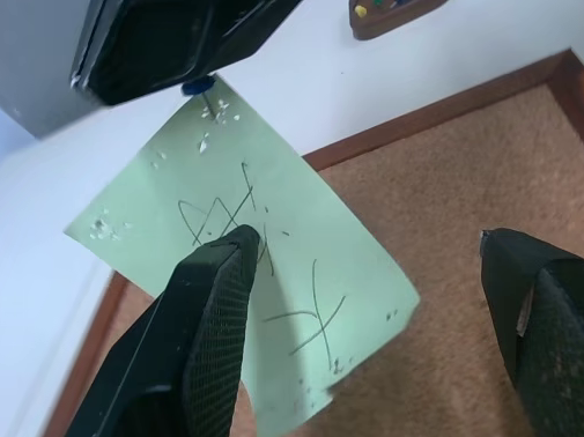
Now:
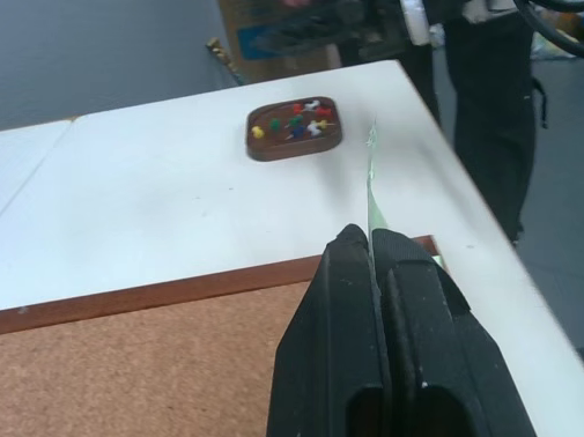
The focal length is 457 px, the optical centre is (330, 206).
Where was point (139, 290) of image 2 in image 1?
hidden
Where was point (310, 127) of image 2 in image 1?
out of view
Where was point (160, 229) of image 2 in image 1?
[280, 123]
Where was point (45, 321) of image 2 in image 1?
hidden
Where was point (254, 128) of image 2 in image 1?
[357, 8]
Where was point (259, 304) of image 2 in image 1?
[380, 160]
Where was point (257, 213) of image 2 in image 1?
[371, 85]
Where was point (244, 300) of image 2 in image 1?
[364, 160]
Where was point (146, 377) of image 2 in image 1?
hidden
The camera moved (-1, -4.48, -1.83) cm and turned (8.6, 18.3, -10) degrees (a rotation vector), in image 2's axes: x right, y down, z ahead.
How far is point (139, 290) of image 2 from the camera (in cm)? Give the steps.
Match in image 1: hidden, so can't triangulate
Depth ≈ 27.3 cm
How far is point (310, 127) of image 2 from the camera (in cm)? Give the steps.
Match in image 1: out of view, so can't triangulate
Depth ≈ 41.1 cm
